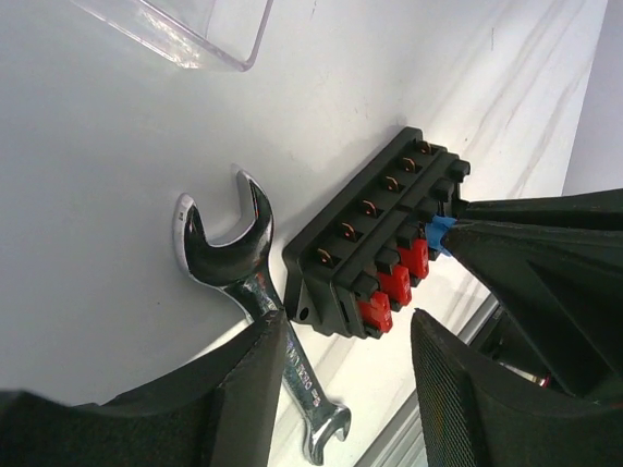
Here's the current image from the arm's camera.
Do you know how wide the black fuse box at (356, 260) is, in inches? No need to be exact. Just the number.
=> 2
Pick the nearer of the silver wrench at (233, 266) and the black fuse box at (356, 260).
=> silver wrench
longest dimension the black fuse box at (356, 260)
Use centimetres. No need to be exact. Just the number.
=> 10
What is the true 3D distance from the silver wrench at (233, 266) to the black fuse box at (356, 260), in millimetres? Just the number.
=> 47
